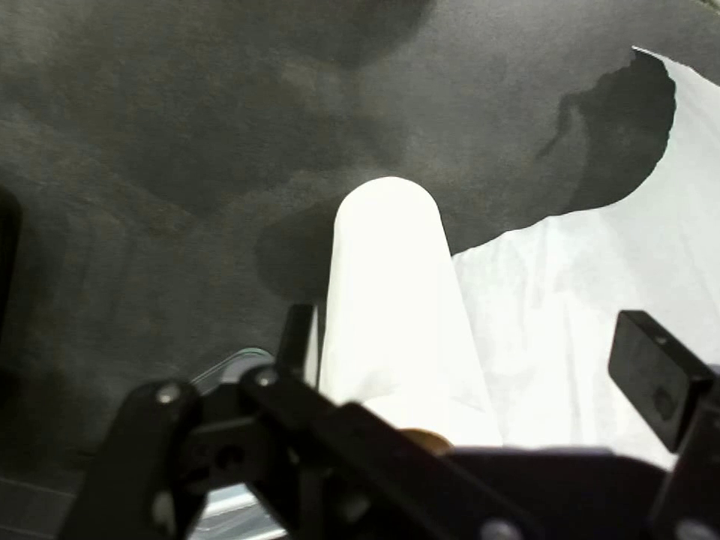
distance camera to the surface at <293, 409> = 10 centimeters
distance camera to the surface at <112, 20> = 33 centimeters
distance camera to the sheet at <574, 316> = 39 centimeters
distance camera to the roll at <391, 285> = 26 centimeters
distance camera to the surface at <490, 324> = 40 centimeters
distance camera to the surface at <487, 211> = 39 centimeters
